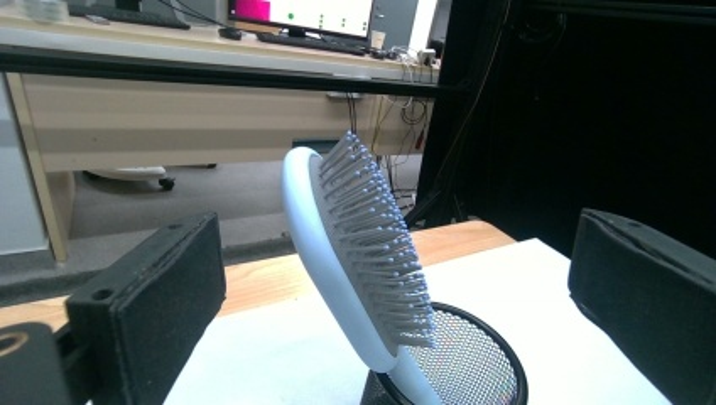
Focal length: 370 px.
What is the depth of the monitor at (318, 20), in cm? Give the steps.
Actual size: about 57.0 cm
Edge pixels: (237, 20), (368, 20)
Size in pixels = 368 - 237 = 131 px
Distance = focal length * actual size / size in pixels = 370 * 57.0 / 131 = 161.0 cm
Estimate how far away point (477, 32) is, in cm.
126.9
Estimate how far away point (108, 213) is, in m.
1.489
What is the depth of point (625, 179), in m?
1.134
